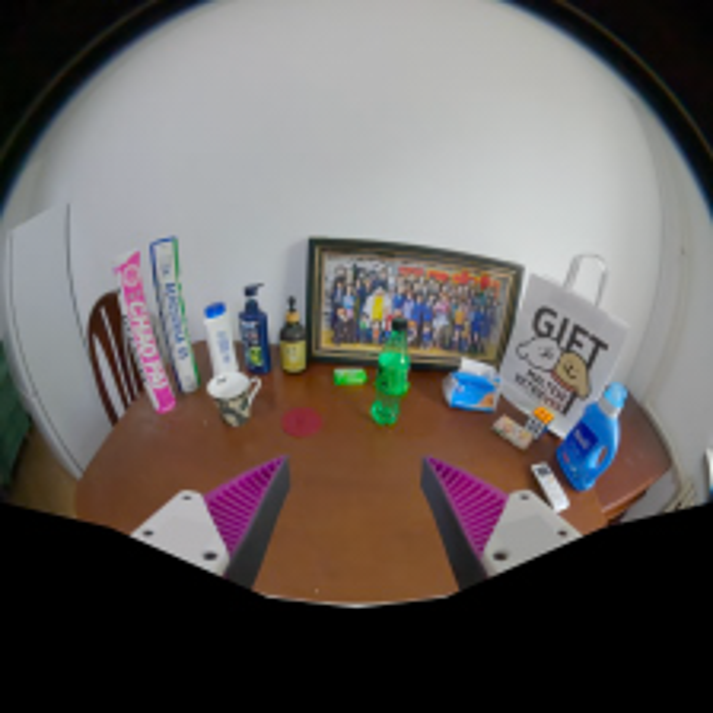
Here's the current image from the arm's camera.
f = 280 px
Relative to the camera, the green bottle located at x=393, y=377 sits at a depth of 54.2 cm.
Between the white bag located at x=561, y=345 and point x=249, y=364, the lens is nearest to the white bag located at x=561, y=345.
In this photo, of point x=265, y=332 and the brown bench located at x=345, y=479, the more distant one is point x=265, y=332.
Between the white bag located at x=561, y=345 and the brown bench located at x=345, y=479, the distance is 58.8 cm.
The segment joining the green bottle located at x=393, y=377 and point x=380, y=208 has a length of 46.9 cm.
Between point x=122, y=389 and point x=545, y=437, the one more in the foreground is point x=545, y=437.
